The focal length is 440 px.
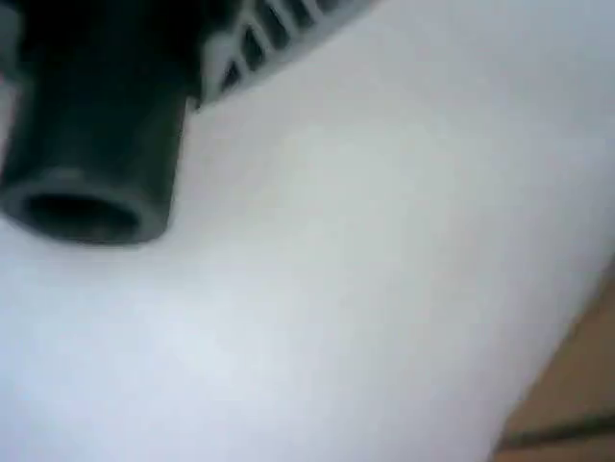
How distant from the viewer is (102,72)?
0.068 meters

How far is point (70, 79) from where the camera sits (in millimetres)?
67

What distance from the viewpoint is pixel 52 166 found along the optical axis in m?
0.064

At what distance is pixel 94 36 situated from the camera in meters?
0.069

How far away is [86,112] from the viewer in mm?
66

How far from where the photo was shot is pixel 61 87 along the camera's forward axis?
66 millimetres

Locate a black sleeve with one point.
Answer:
[91, 144]
